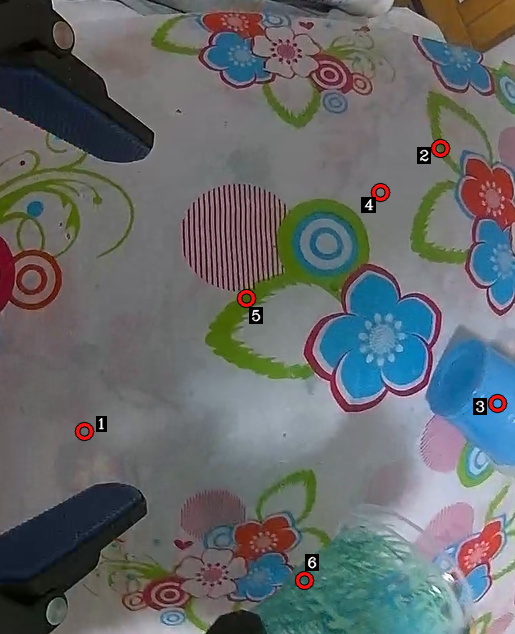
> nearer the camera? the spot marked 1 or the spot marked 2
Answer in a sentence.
Between the spot marked 1 and the spot marked 2, the one closer to the camera is the spot marked 1.
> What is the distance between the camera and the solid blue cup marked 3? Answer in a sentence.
The distance from the camera to the solid blue cup marked 3 is 8.1 inches.
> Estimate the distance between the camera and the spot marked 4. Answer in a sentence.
Relative to the camera, the spot marked 4 sits at a depth of 9.4 inches.
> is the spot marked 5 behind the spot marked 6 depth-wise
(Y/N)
Y
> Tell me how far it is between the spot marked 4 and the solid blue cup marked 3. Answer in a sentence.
The segment joining the spot marked 4 and the solid blue cup marked 3 has a length of 5.7 inches.
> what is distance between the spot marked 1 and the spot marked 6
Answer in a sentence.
The distance separating the spot marked 1 and the spot marked 6 is roughly 5.2 inches.
